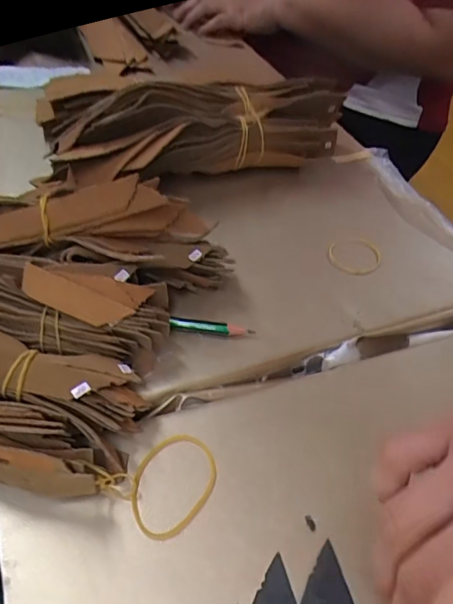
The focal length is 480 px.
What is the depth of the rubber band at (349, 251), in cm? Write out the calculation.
Edges: (327, 257), (381, 257)
Actual size ≈ 4.0 cm
Size in the image = 381 − 327 = 54 px
Distance = focal length × actual size / size in the image = 480 × 4.0 / 54 = 35.6 cm
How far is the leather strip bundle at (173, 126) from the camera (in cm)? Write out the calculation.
Edges: (44, 136), (336, 128)
Actual size ≈ 24.4 cm
Size in the image = √((336 − 44)² + (136 − 128)²) = 292 px
Distance = focal length × actual size / size in the image = 480 × 24.4 / 292 = 40.1 cm
